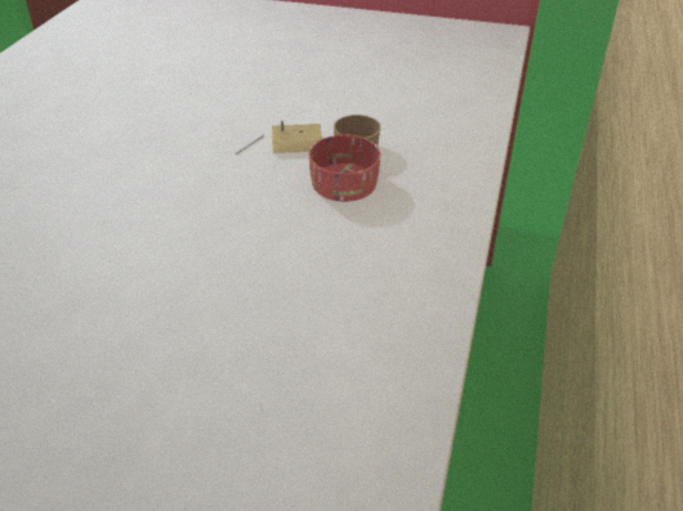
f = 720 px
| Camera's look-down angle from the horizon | 41° |
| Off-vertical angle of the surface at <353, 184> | 3° |
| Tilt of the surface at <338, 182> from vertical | 2° |
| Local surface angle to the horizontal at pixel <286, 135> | 3° |
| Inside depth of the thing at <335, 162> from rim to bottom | 2 inches |
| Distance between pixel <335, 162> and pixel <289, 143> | 3 inches |
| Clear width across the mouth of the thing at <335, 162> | 4 inches |
